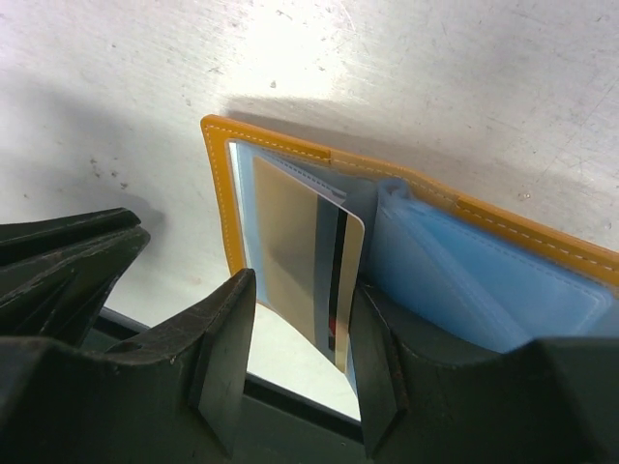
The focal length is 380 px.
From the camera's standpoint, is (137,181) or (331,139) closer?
(331,139)

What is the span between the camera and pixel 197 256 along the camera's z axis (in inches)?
8.39

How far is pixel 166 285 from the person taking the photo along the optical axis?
0.773ft

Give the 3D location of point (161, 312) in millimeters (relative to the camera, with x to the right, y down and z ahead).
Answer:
(-98, 55, 254)

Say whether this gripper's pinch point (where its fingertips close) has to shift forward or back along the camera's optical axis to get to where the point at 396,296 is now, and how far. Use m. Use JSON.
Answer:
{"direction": "back", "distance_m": 0.035}

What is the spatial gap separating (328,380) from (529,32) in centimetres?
21.2

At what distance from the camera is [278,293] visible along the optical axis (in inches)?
6.56

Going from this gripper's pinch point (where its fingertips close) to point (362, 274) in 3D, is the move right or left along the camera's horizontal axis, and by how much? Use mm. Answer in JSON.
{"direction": "right", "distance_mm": 21}

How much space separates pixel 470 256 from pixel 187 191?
0.456 ft

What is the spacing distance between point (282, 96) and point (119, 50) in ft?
0.236

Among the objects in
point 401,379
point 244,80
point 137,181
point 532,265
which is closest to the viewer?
point 401,379

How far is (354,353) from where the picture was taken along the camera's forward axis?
0.406ft

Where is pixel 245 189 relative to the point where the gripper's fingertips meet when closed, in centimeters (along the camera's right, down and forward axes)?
(-2.1, -3.4, -0.2)

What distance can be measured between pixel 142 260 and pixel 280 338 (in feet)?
0.314

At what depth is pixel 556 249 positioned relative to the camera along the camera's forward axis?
96 mm

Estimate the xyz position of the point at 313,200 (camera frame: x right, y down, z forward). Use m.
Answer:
(0.002, -0.009, 0.120)

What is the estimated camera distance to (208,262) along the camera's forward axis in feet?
0.700

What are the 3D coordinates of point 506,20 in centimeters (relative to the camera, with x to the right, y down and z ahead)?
(6.2, -6.5, 11.6)

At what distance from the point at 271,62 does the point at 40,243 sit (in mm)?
124

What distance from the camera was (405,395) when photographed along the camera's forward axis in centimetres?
6.6

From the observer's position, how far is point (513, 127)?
13.3 cm

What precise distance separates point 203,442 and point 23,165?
20.6 centimetres

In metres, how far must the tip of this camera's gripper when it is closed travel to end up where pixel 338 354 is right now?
0.035

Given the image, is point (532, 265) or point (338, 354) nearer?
point (532, 265)

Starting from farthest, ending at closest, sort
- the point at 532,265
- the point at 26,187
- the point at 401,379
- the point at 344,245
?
the point at 26,187
the point at 344,245
the point at 532,265
the point at 401,379

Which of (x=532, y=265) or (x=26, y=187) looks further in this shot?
(x=26, y=187)

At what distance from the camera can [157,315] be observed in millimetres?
256
